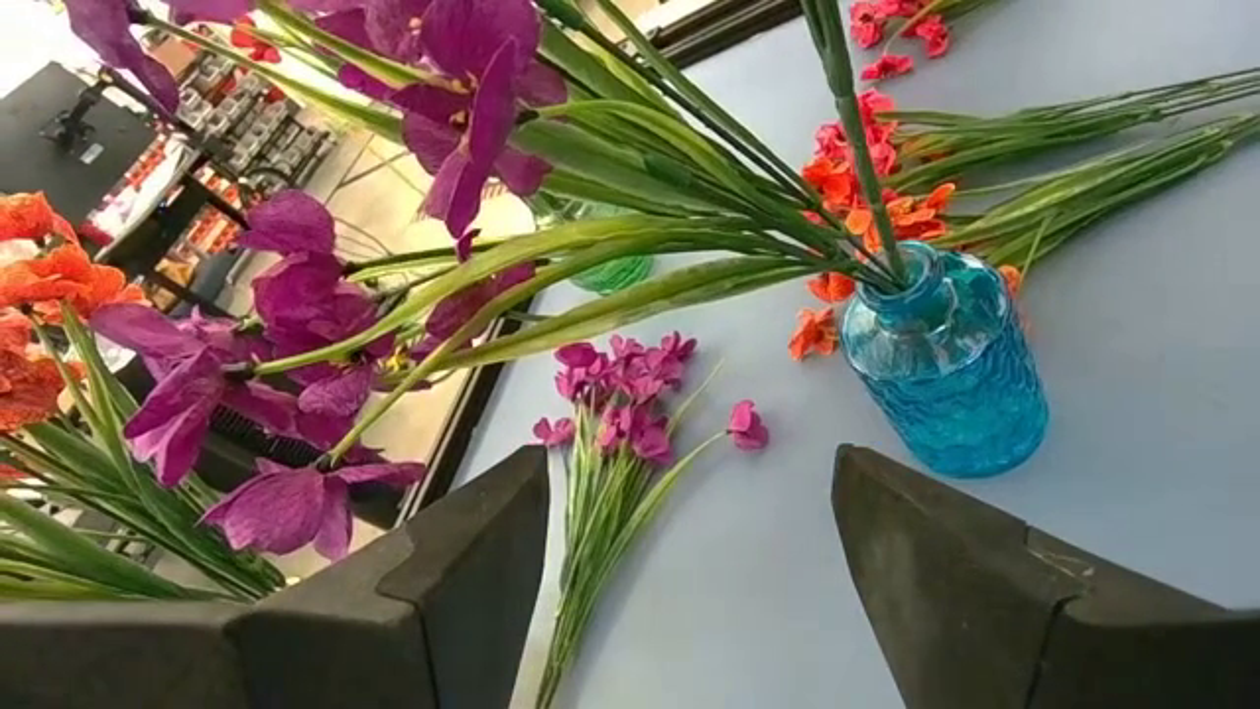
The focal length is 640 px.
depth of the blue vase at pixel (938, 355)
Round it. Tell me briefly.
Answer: About 23 centimeters from the camera.
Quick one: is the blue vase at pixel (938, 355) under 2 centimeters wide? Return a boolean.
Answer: False
